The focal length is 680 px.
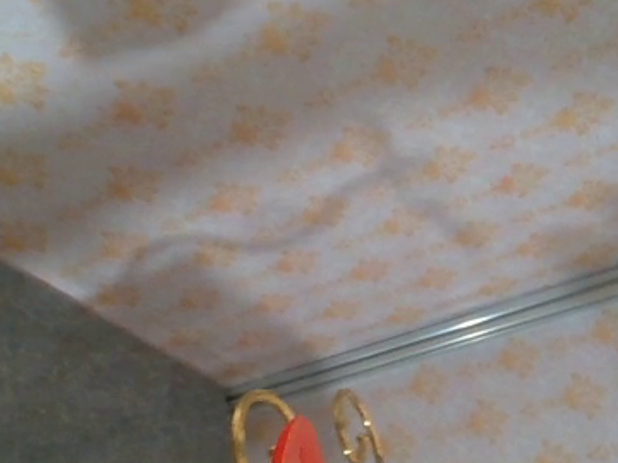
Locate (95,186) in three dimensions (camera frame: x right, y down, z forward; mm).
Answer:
(-185, -39, 578)

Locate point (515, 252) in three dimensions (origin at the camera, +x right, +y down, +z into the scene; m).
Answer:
(0.242, 0.027, 0.811)

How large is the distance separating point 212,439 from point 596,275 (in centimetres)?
54.6

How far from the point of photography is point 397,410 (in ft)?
3.04

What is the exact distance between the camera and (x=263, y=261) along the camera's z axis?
28.79 inches

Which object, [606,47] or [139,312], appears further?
[139,312]

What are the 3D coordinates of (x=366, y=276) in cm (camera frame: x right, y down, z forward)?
(6.7, 5.5, 80.0)

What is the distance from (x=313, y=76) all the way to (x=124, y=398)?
16.69 inches

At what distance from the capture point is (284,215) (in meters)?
0.67

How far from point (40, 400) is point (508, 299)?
60.1 centimetres

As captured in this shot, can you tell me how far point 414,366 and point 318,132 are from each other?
48.0 centimetres

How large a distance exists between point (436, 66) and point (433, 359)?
1.675ft

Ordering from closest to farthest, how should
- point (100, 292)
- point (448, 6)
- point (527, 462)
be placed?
point (448, 6) → point (100, 292) → point (527, 462)

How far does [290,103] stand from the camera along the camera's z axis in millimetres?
542

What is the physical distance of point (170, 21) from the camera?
459mm

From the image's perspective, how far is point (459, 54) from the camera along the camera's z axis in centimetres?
53.1

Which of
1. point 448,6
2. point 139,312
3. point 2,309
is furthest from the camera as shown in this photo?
point 139,312

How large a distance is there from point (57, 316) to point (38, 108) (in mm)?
261

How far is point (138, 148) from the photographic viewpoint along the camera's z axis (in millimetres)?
550

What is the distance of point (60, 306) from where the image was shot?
27.04 inches

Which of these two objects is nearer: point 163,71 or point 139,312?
point 163,71

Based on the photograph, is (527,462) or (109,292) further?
(527,462)

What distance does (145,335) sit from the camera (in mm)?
820
